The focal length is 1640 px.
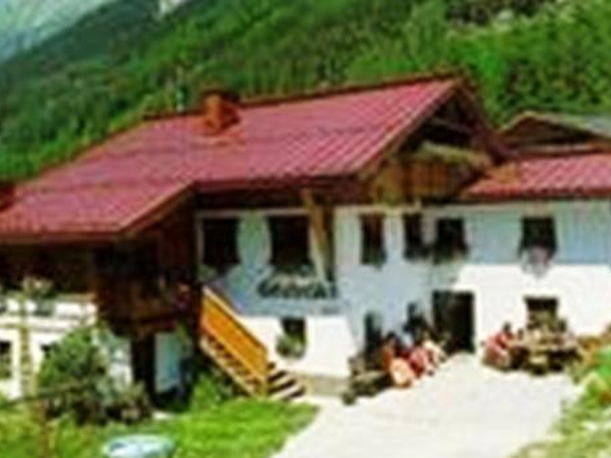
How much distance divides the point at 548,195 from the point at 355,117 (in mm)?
1724

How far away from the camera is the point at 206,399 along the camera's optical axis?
12.2m

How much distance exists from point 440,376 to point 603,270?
154 centimetres

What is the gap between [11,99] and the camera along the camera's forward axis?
10475 mm

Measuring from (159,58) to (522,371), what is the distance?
3.33 meters

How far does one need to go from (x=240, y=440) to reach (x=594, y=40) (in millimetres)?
3204

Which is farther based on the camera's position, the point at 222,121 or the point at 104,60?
the point at 222,121

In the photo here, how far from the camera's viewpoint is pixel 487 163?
519 inches

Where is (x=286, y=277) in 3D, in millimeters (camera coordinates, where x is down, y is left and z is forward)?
(369, 141, 12531)

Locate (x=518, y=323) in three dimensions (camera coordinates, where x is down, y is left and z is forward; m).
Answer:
(0.71, -1.60, 12.32)

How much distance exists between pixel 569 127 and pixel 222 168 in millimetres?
2634

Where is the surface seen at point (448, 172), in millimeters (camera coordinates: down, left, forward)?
(-446, -1133, 12996)

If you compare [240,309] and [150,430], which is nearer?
[150,430]

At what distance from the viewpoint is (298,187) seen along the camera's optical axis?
1162cm

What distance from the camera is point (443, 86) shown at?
38.6 ft

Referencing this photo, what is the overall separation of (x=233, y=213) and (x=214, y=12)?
2.28 meters

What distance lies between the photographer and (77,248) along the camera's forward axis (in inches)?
479

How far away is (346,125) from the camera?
12.0m

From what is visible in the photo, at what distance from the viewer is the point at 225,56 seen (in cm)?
1155

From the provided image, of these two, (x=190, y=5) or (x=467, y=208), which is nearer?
(x=190, y=5)

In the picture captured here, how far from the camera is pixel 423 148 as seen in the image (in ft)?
41.2
